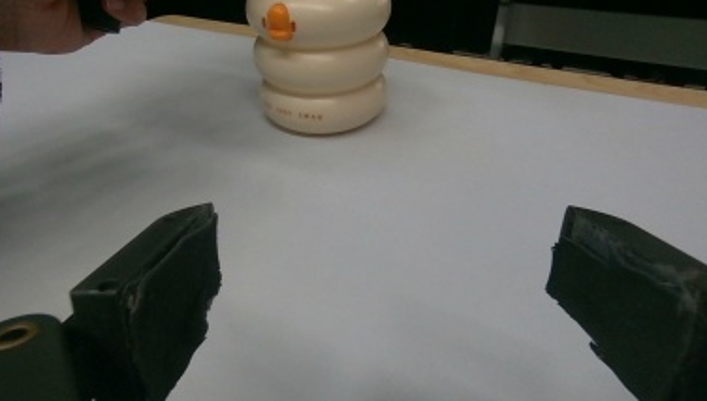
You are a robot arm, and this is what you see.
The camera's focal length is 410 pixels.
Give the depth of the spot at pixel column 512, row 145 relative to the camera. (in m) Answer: Maybe 0.300 m.
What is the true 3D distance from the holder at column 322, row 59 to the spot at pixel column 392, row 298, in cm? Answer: Roughly 16.6 cm in a straight line.
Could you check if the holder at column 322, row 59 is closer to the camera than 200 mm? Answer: nope
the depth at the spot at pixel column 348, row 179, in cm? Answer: Maybe 26.9 cm.
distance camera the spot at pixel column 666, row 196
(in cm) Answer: I'd estimate 25.0 cm.
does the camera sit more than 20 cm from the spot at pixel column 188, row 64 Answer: yep
